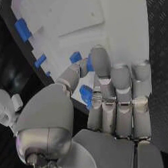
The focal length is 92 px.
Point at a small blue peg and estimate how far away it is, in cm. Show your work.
Position in the image: (86, 94)
Opposite edges: (86, 85), (86, 105)
Size in pixels = 105 - 85 = 20 px
Actual size ~ 5.0 cm
Depth = focal length * actual size / size in pixels = 92 * 5.0 / 20 = 23.0 cm
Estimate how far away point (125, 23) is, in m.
0.09
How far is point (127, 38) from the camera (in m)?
0.10
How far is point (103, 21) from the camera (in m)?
0.10
